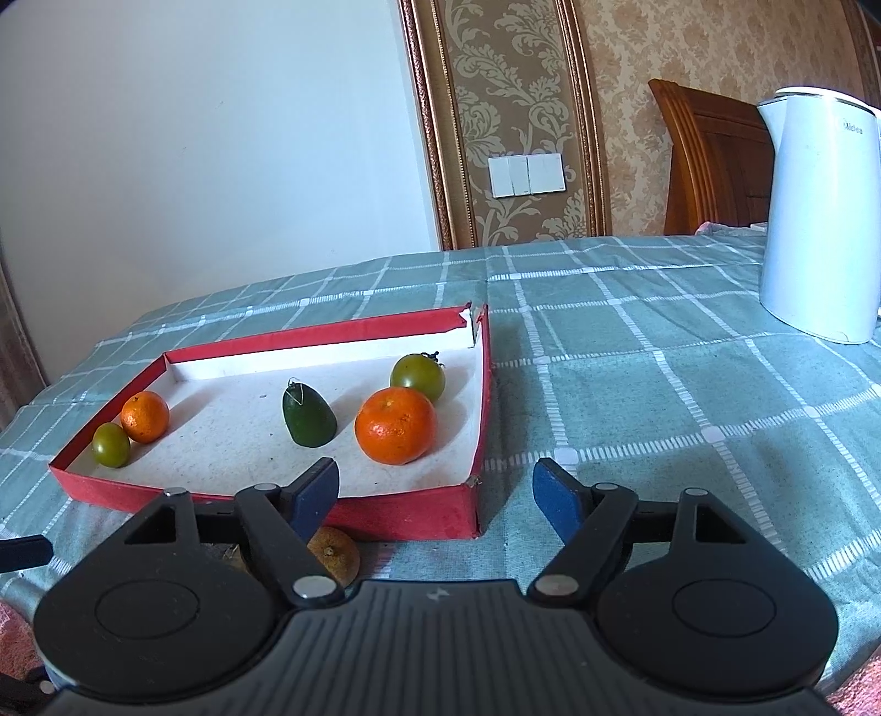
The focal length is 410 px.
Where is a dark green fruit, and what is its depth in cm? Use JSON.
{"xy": [310, 421], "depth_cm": 24.0}
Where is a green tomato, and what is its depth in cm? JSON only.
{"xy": [417, 371], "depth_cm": 25.0}
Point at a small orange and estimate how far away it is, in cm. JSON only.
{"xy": [145, 416], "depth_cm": 25.9}
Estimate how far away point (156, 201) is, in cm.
74.8
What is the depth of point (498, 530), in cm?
17.3
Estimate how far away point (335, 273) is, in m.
0.619
